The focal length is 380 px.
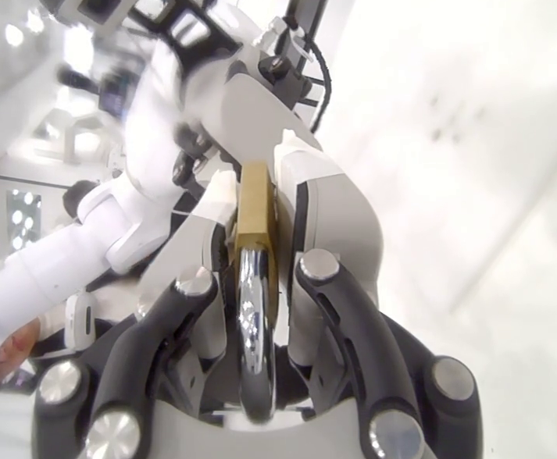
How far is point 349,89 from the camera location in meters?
0.48

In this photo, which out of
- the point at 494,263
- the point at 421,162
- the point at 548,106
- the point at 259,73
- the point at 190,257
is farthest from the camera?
the point at 421,162

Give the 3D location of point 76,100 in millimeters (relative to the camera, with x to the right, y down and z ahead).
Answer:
(-2573, -1635, 4528)

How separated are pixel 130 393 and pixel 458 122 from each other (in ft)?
1.04

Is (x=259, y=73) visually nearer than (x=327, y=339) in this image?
No

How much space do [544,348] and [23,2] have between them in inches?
233.28

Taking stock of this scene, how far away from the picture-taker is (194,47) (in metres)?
0.23

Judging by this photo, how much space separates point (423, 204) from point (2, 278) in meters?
0.49

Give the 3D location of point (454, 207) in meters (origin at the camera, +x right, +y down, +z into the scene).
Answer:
(0.142, -0.018, 0.303)

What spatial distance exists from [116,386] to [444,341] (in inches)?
11.40

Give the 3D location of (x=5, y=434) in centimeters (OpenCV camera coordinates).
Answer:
(-26.5, 20.0, 36.4)

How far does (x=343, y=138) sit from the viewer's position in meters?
0.48

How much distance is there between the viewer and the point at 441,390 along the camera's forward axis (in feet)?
0.24

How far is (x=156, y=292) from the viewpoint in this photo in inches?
3.52

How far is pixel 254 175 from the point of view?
116mm

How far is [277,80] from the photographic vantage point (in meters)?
0.18

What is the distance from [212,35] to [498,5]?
22.4cm

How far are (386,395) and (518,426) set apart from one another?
9.33 inches

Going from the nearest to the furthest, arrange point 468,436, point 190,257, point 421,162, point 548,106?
point 468,436 < point 190,257 < point 548,106 < point 421,162

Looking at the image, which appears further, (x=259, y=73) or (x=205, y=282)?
(x=259, y=73)

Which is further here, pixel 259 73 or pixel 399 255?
pixel 399 255

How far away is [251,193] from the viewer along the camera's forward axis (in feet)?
0.36

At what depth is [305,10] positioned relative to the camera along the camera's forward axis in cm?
120.0
